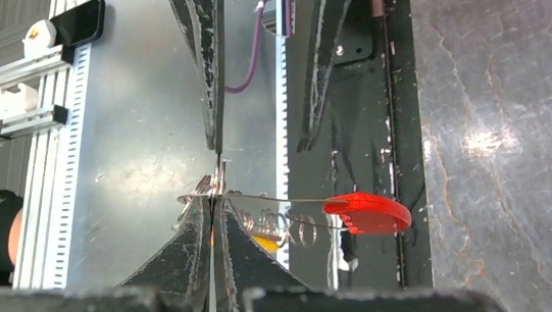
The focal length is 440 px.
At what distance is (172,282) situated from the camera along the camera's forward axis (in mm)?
77

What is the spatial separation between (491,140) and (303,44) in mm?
358

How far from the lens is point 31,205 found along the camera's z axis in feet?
2.240

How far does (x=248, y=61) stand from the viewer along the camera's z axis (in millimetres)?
566

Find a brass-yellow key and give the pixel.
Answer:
(263, 242)

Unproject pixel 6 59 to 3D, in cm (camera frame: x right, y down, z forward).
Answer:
(-143.1, -51.5, 216.3)

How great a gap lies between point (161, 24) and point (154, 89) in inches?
4.10

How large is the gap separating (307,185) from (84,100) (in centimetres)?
41.2

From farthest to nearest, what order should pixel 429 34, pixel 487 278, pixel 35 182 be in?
pixel 35 182, pixel 429 34, pixel 487 278

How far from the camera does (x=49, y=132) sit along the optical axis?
2.303ft

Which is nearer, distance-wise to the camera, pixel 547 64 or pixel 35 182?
pixel 547 64

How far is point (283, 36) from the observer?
552 mm

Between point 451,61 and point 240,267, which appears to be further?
point 451,61

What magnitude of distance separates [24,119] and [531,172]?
0.715 metres

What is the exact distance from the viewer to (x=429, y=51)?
1.569 feet

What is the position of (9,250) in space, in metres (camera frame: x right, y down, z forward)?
(-0.500, 0.178, 0.767)

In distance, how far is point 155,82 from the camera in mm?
627

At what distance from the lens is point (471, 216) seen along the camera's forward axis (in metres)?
0.428
